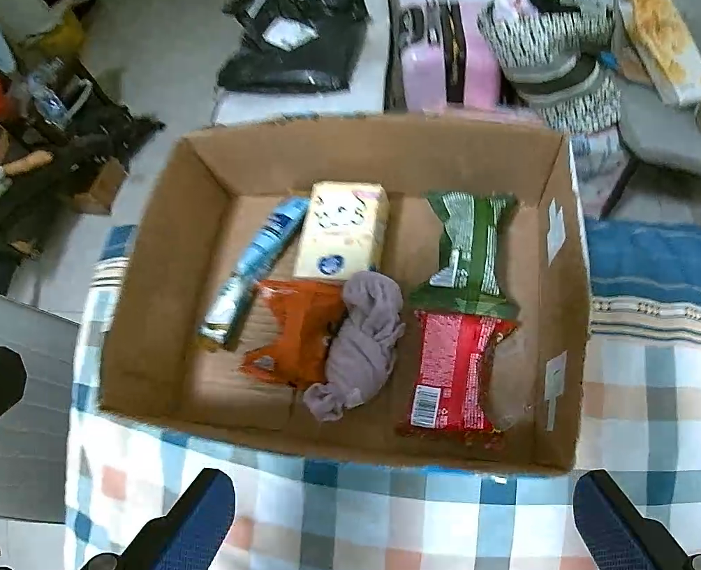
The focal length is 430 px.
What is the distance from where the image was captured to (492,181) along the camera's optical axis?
13.99 inches

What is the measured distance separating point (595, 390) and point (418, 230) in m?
0.206

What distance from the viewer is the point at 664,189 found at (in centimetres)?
104.7

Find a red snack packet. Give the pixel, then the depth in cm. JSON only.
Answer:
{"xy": [455, 374], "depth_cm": 29.4}

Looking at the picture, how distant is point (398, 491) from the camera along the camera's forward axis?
0.303m

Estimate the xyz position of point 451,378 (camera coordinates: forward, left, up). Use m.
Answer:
(0.295, -0.071, -0.066)

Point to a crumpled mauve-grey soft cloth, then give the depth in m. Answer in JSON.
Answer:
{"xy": [364, 346], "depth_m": 0.310}

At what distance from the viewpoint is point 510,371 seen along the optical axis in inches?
12.51

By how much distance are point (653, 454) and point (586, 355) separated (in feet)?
0.494

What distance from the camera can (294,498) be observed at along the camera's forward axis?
0.316 metres

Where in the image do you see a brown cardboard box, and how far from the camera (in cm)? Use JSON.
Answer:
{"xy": [567, 325], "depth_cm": 25.7}

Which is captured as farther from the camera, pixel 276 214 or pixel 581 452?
pixel 276 214

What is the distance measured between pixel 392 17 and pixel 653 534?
1.186 m

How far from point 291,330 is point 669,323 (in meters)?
0.322

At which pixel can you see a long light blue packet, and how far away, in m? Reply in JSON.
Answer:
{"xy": [253, 269], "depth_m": 0.377}

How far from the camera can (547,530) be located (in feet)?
0.870

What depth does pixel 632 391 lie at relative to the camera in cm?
29.0

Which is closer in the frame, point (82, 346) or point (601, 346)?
point (601, 346)

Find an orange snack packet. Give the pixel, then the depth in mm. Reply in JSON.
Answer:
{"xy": [294, 343], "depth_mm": 312}

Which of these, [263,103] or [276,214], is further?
[263,103]

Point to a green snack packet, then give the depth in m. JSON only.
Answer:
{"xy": [469, 249], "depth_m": 0.311}

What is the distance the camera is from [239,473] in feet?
1.090

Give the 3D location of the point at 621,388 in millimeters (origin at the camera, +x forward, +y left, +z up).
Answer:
(294, -219, -78)
